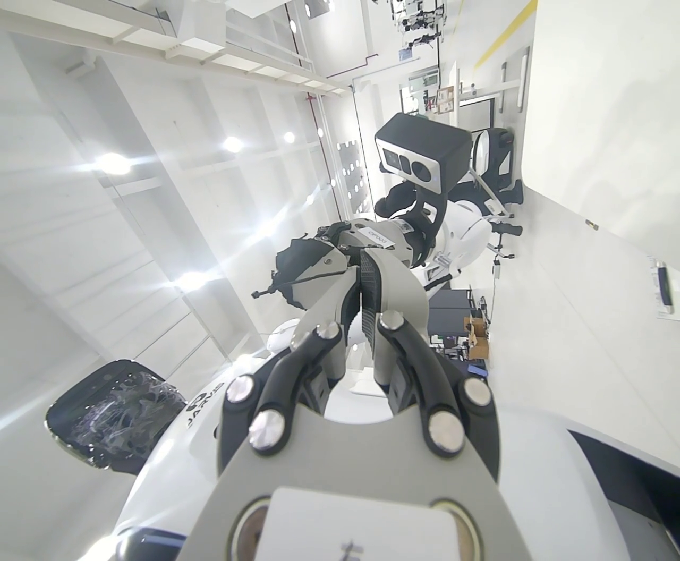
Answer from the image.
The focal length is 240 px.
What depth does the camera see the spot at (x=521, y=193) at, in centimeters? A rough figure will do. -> 244 cm
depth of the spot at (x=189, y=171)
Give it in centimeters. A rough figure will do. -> 391 cm
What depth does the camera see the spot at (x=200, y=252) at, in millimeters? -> 4274 mm
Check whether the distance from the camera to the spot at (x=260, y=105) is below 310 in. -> yes
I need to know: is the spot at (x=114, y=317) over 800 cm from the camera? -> no
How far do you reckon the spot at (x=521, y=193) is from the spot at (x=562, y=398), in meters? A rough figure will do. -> 1.87 m
